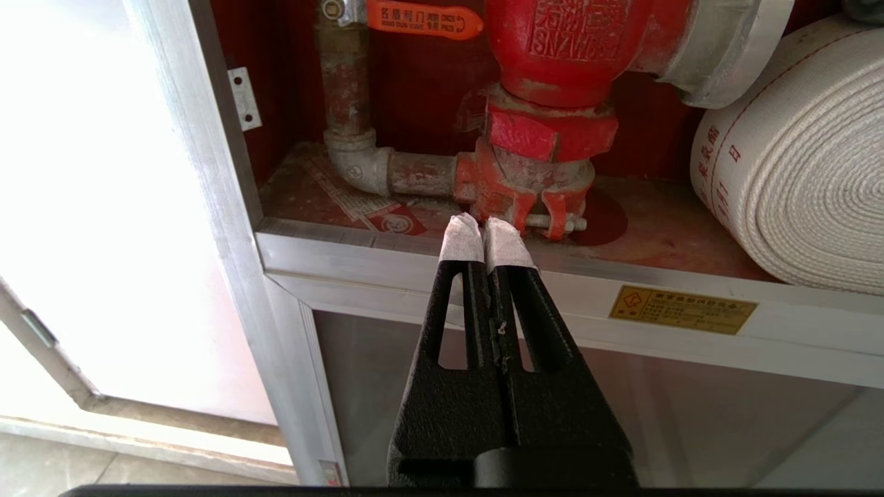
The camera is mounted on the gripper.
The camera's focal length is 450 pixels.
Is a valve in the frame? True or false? True
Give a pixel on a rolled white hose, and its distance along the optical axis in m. (801,166), 0.283m
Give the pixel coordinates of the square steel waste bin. I don't see a square steel waste bin.
